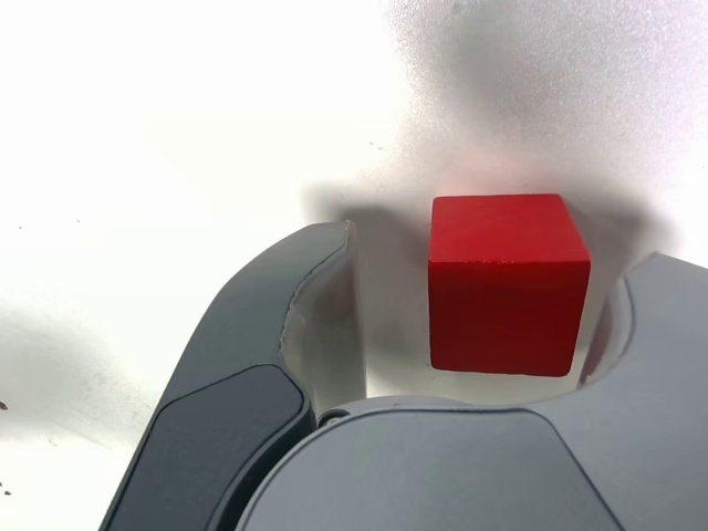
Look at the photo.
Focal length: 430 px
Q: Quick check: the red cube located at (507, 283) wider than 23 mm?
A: yes
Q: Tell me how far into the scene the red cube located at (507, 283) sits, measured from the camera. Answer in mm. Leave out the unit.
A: 111
